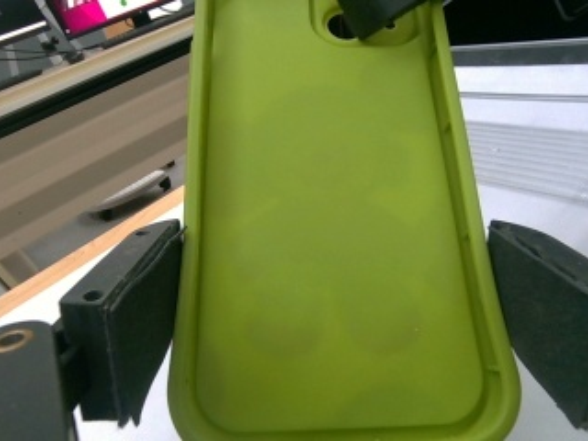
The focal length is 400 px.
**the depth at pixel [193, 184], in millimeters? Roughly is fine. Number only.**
95

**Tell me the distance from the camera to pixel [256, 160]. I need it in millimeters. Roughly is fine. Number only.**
104

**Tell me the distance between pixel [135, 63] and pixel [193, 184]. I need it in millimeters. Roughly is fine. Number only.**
1090

